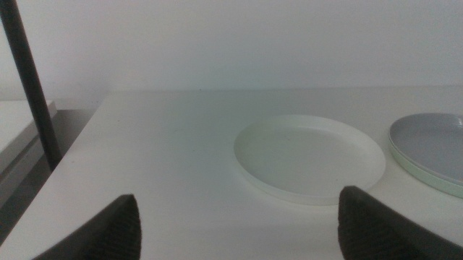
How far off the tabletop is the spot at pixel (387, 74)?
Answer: around 1.1 in
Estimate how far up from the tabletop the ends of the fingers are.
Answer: around 6.1 in
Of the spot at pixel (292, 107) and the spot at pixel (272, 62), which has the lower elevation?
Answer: the spot at pixel (292, 107)
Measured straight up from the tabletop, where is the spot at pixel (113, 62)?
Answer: around 2.3 in
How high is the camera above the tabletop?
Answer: around 9.3 in
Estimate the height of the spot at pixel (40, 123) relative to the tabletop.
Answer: around 1.8 in
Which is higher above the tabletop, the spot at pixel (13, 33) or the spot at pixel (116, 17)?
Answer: the spot at pixel (13, 33)
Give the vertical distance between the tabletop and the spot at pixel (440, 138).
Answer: around 0.0 in
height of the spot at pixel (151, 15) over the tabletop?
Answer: around 5.5 in
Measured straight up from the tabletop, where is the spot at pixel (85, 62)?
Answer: around 2.3 in
